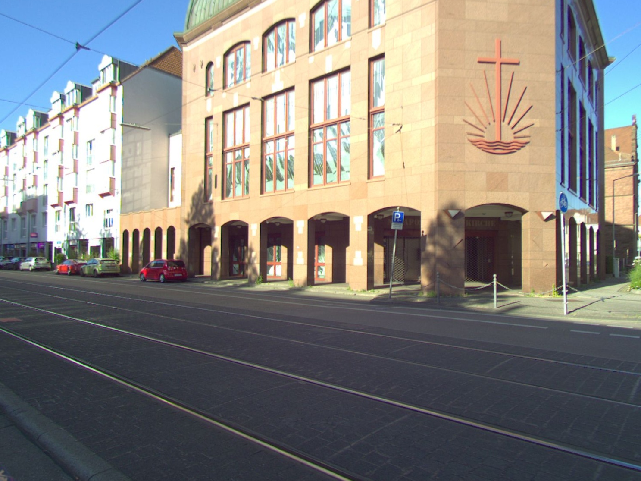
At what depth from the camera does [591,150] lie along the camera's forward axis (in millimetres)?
29178

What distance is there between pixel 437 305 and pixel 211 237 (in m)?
18.7

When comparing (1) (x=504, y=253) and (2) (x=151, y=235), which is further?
(2) (x=151, y=235)

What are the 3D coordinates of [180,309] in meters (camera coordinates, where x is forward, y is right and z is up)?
(17.93, -5.82, -2.80)

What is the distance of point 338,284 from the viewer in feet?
79.4

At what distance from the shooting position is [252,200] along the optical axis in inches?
973

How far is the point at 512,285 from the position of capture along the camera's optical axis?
23504mm

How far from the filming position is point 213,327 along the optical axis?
11.5 meters

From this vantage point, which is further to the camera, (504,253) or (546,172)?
(504,253)

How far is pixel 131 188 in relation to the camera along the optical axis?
37.2 m

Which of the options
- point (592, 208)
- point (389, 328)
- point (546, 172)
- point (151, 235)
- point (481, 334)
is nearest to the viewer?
point (481, 334)

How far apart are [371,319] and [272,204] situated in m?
11.4

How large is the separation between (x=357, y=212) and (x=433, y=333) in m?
9.37

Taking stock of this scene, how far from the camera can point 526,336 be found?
1052 centimetres

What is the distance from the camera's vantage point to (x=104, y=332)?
10936mm

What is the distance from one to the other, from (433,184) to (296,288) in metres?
12.1

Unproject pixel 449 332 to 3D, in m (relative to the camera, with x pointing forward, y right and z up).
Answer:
(11.00, 3.32, -2.30)

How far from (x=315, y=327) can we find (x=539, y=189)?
1122 centimetres

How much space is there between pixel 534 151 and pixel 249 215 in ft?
48.9

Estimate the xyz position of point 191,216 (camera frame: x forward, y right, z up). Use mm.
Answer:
(28948, -8648, 1560)

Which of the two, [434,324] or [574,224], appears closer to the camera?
[434,324]

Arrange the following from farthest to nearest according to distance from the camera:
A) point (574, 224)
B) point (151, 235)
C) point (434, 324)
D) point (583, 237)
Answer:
point (151, 235)
point (583, 237)
point (574, 224)
point (434, 324)

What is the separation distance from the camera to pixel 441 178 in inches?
667
